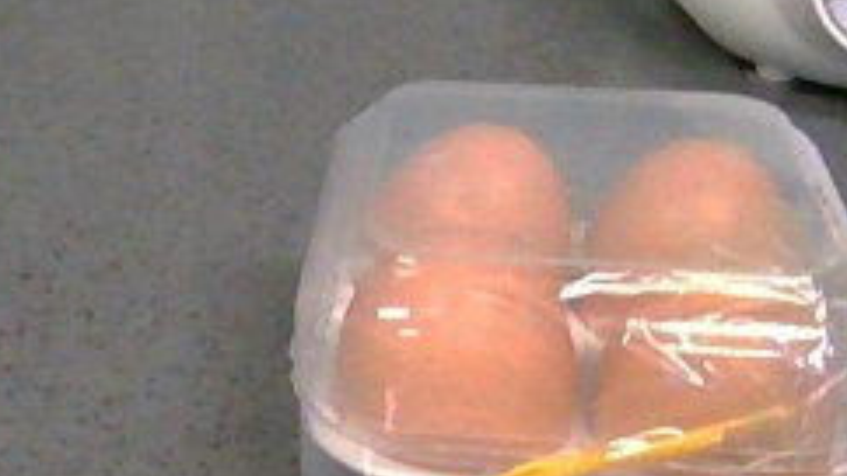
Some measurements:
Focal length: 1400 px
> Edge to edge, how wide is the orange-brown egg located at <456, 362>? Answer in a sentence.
The orange-brown egg located at <456, 362> measures 4.0cm across.
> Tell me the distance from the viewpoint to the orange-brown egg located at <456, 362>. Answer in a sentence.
Relative to the camera, the orange-brown egg located at <456, 362> sits at a depth of 22.5cm.
